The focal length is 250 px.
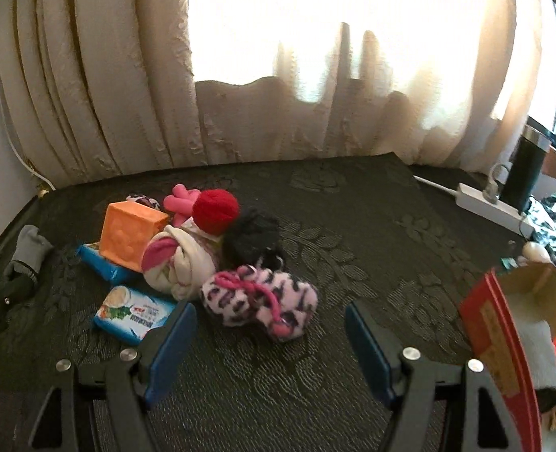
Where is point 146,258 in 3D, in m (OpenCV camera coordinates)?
(-0.111, 0.027, 0.186)

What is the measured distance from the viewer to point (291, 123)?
1.275 ft

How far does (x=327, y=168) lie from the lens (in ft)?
1.331

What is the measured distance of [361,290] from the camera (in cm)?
22.0

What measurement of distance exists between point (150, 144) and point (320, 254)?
0.356m

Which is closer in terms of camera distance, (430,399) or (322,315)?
(430,399)

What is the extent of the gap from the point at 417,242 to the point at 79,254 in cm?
40.8

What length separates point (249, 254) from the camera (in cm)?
18.6

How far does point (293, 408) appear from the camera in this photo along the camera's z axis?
138 millimetres

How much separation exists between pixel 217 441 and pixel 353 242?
0.777 feet

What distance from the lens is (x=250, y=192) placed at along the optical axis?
351 millimetres

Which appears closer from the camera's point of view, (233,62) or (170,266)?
(170,266)

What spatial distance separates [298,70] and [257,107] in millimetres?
95

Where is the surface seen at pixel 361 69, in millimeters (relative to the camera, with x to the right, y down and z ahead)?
(144, -270, 344)

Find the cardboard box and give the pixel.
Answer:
[493, 350]

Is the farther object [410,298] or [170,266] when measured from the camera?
[410,298]

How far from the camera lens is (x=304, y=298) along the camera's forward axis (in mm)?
171

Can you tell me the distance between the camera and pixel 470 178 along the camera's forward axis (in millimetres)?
434

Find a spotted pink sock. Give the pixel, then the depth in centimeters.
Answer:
(260, 300), 17.3 centimeters
